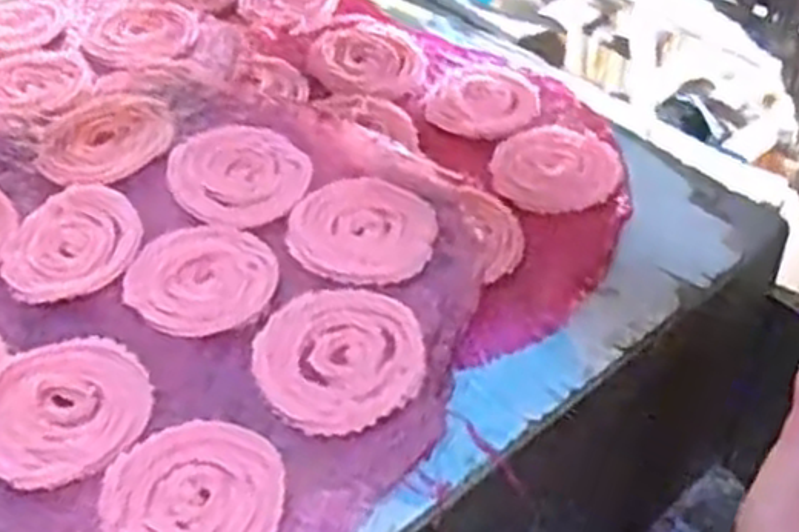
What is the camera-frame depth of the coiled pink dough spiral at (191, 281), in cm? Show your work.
Opposite edges: (123, 279), (279, 279)
True size across the view ≈ 8.6 cm
Apparent size = 279 − 123 = 156 px
Focal length ≈ 1030 px
Distance = focal length × true size / apparent size = 1030 × 8.6 / 156 = 56.8 cm
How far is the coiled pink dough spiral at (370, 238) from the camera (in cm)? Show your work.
Opposite edges: (285, 231), (438, 231)
True size across the view ≈ 8.8 cm
Apparent size = 438 − 285 = 153 px
Distance = focal length × true size / apparent size = 1030 × 8.8 / 153 = 59.2 cm
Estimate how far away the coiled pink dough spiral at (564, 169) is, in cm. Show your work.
Opposite edges: (488, 169), (623, 169)
True size across the view ≈ 8.6 cm
Apparent size = 623 − 488 = 135 px
Distance = focal length × true size / apparent size = 1030 × 8.6 / 135 = 65.6 cm
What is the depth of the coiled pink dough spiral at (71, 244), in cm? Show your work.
Opposite edges: (5, 248), (139, 248)
True size across the view ≈ 7.6 cm
Apparent size = 139 − 5 = 134 px
Distance = focal length × true size / apparent size = 1030 × 7.6 / 134 = 58.4 cm
